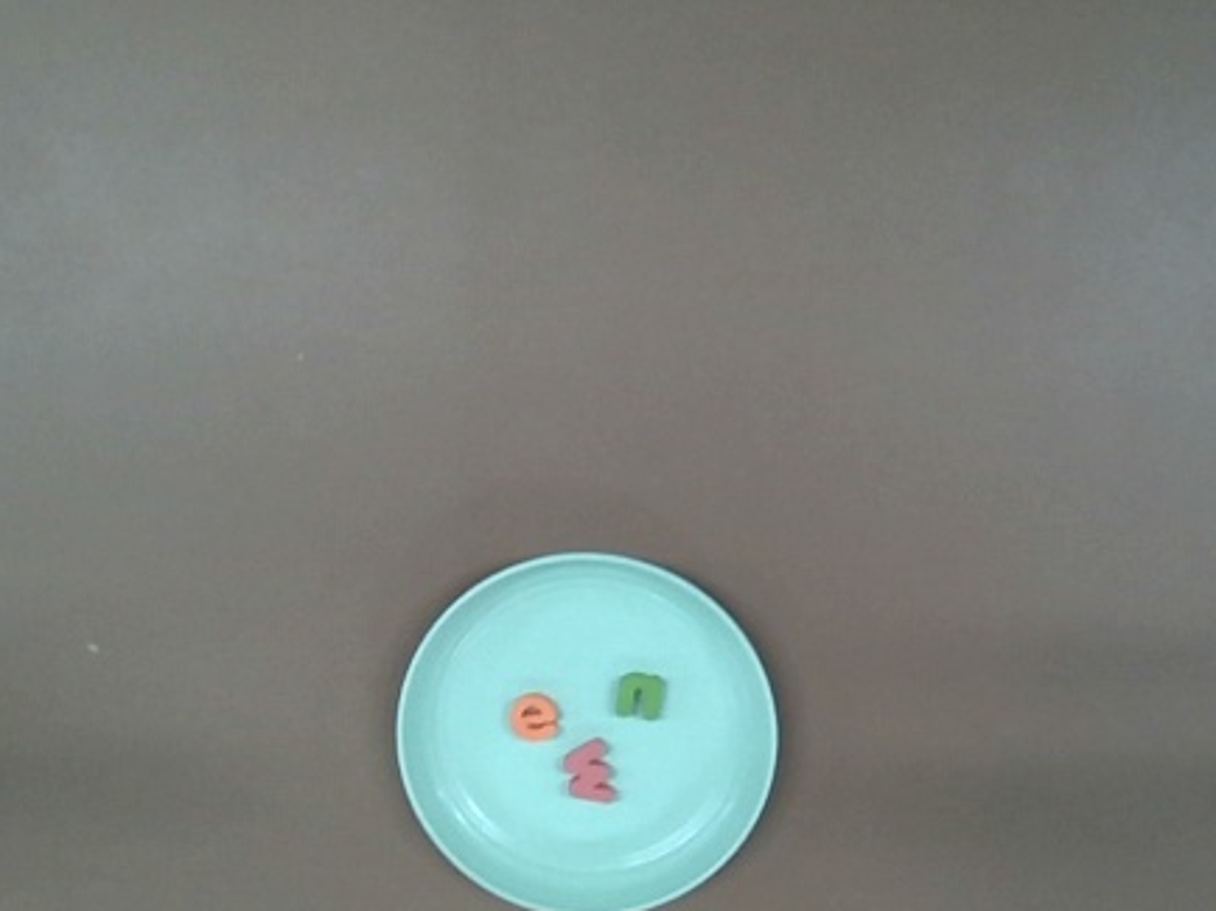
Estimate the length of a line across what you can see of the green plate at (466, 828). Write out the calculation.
True size ≈ 19.9 cm
Opposite edges: (396, 735), (777, 735)
Size in the image = 777 - 396 = 381 px
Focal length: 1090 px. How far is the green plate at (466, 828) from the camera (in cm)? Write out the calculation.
Distance from the camera = focal length × true size / size in the image = 1090 × 19.9 / 381 = 56.9 cm
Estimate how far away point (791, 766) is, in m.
0.588
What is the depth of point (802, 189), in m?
0.537
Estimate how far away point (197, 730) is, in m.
0.594
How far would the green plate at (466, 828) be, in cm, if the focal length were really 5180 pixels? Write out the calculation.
Distance from the camera = focal length × true size / size in the image = 5180 × 19.9 / 381 = 270.6 cm
